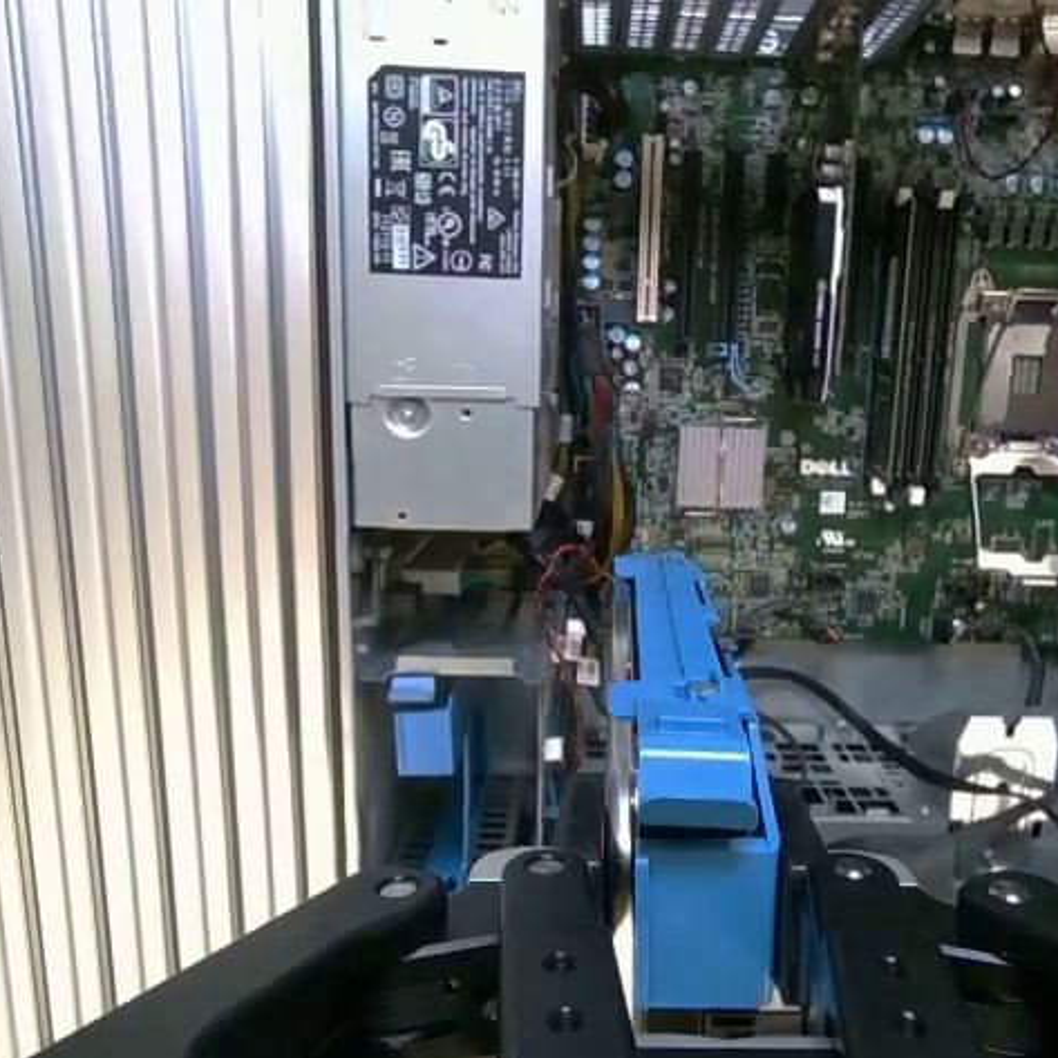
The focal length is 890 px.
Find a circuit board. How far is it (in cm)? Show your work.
Location: (860, 546)
Edges: (888, 639), (910, 49)
Size in the image = √((910 − 888)² + (639 − 49)²) = 590 px
Actual size ≈ 29.4 cm
Distance = focal length × actual size / size in the image = 890 × 29.4 / 590 = 44.3 cm
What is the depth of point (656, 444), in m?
0.45
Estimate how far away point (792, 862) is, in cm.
12.6
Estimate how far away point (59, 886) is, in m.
0.51
